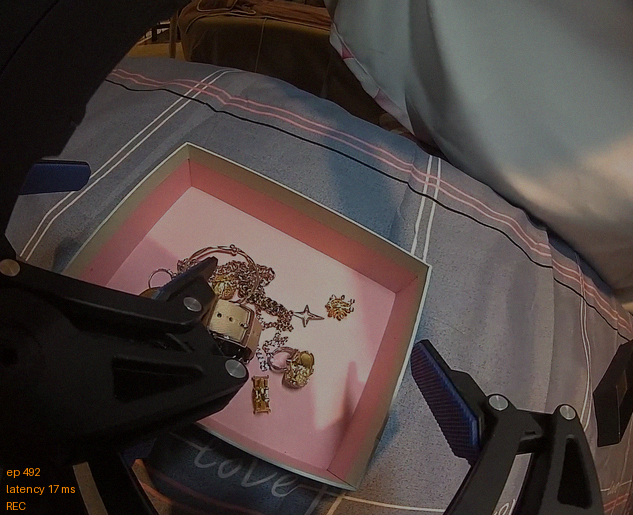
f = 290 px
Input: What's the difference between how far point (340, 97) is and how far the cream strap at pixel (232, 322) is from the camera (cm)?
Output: Close to 38.1 centimetres.
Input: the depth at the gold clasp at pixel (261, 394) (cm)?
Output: It's 16.0 centimetres away.
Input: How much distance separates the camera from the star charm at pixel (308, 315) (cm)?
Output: The depth is 19.8 centimetres.
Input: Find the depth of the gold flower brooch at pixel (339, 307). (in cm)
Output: Somewhere near 20.3 centimetres.
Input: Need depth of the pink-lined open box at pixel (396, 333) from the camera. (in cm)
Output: 18.1 centimetres, roughly.
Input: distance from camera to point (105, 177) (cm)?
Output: 21.4 centimetres or so.
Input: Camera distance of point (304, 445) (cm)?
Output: 15.4 centimetres, roughly.
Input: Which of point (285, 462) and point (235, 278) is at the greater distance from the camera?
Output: Probably point (235, 278).
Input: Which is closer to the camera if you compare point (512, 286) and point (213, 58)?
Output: Point (512, 286) is the nearer one.
